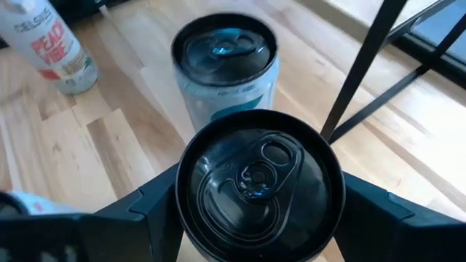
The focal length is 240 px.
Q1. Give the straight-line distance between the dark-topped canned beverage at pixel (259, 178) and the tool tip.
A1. Distance is 28 mm.

